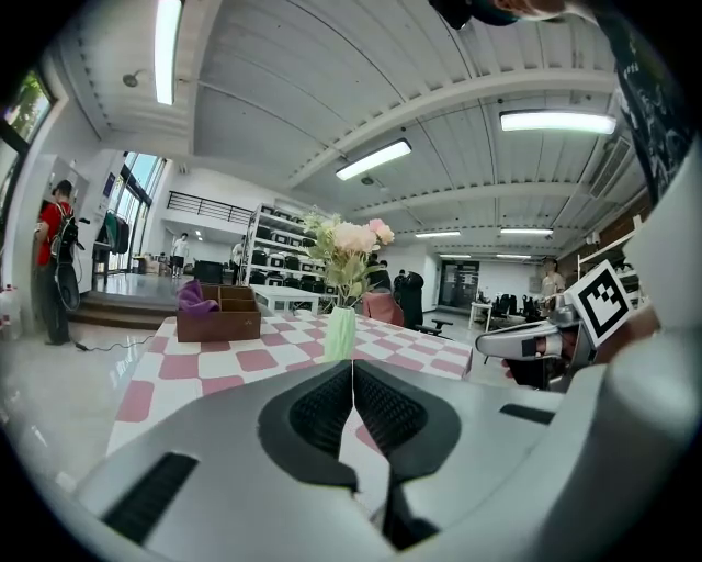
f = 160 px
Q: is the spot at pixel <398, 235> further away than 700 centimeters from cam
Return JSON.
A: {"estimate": false}
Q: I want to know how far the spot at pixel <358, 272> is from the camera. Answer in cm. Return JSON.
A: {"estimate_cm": 28.9}
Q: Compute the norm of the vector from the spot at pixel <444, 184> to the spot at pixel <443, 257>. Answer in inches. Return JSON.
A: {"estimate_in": 123.6}
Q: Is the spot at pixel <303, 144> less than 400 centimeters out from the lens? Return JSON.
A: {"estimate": true}
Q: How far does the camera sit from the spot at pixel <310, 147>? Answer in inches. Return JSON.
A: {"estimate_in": 82.6}
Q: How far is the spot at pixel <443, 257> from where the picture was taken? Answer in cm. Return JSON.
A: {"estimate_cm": 512.8}
